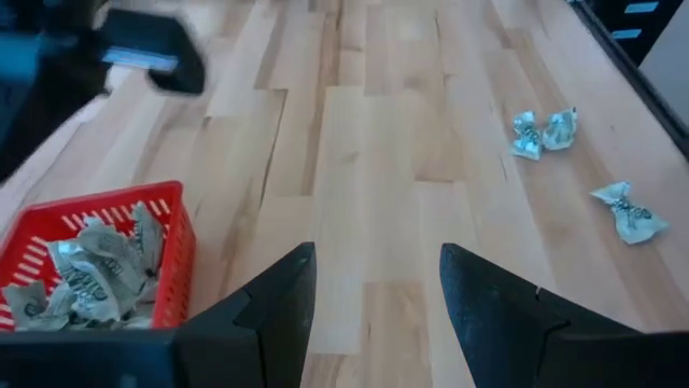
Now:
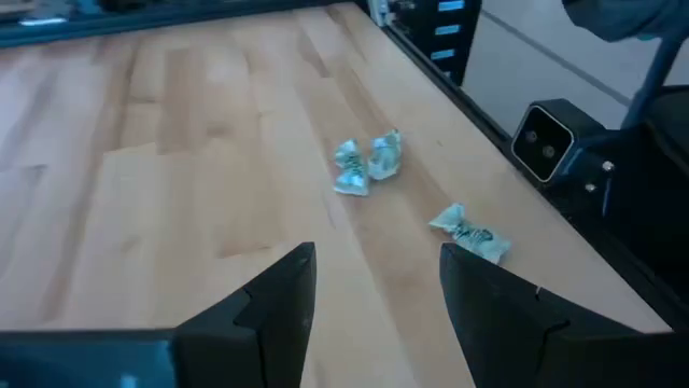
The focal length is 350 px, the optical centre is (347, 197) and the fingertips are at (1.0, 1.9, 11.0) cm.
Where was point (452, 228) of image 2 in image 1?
[614, 201]
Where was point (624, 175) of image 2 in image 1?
out of view
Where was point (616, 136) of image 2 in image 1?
out of view
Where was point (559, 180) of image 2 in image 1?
out of view
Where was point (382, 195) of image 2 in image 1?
[551, 162]
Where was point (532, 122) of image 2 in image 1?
out of view
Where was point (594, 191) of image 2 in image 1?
out of view
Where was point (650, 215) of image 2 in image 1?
out of view
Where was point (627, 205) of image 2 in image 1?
out of view
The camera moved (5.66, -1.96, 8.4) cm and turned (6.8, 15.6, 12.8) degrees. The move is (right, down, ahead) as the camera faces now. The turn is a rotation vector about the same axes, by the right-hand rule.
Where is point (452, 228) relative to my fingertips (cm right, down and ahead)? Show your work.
Same point in image 1: (614, 201)
Lens distortion: small
With the camera's turn undone = (614, 201) rotated by (-6.8, -15.6, -12.8) degrees = (487, 198)
Shift in x = 487 - 452 = 35 px
Pixels from centre = 487 - 347 = 140 px
Depth = (focal length * move right - pixels from centre * move ahead) / shift = (350 * 5.66 - 140 * 8.4) / 35 = (1981 - 1176) / 35 = 805 / 35 = 23.0 cm
Right of the camera = (x - centre x) * depth / focal length = (452 - 347) * 23.0 / 350 = 6.9 cm
Down from the camera = (y - centre y) * depth / focal length = (228 - 197) * 23.0 / 350 = 2.0 cm
From the fingertips = (right, down, depth) - fingertips = (6.9, 2.0, 23.0) - (1.0, 1.9, 11.0) = (5.9, 0.1, 12.0) cm
If I closed now, would that point be between the fingertips? no
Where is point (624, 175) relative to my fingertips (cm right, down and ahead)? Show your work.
Same point in image 1: out of view, so can't triangulate
Estimated depth ≈ 21.8 cm
Right of the camera ≈ 17.5 cm
Down from the camera ≈ -1.4 cm
From the fingertips = (right, down, depth) - fingertips = (17.5, -1.4, 21.8) - (1.0, 1.9, 11.0) = (16.5, -3.3, 10.8) cm
If I closed now, would that point be between the fingertips? no
